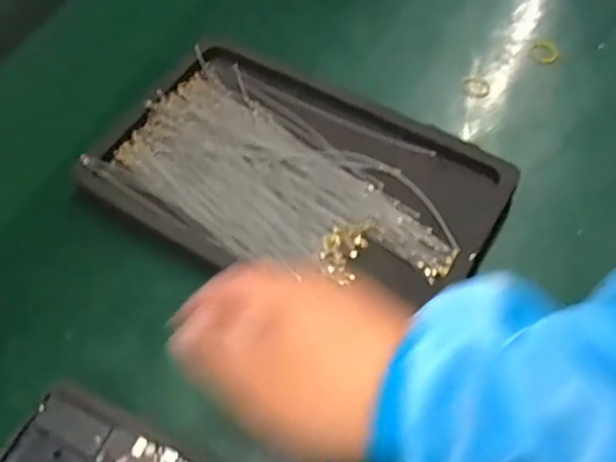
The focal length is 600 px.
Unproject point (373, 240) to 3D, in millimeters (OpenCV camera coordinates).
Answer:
(39, 6, 360)

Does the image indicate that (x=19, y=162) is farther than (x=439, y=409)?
Yes

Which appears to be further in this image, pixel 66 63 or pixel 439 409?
pixel 66 63

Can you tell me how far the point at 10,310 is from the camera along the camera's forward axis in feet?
1.20

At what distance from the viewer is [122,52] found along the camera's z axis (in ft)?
1.62

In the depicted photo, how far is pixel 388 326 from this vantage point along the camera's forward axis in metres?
0.21

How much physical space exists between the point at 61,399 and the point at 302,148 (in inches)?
8.23

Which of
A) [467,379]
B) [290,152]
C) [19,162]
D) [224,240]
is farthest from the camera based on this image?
[19,162]

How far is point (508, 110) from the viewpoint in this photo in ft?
1.40

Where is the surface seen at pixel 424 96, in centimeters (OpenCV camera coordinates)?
(8.8, -10.1, 45.0)

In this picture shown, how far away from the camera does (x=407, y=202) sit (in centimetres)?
37.4

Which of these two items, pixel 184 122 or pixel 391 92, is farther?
pixel 391 92

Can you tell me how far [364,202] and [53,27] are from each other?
315 mm

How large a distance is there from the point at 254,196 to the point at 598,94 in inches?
10.26

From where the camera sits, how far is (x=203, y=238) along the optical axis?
1.185ft

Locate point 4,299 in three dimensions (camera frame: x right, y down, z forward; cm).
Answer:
(-18.7, 4.2, 36.8)

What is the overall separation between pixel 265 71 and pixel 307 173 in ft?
0.32

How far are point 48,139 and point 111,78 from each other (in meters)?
0.07

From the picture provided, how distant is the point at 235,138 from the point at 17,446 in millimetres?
221

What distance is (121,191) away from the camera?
1.246 feet

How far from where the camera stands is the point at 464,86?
0.44 metres

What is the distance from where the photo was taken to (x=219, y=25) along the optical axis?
1.628 ft

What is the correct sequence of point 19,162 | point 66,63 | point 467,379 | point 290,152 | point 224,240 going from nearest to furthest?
point 467,379 < point 224,240 < point 290,152 < point 19,162 < point 66,63
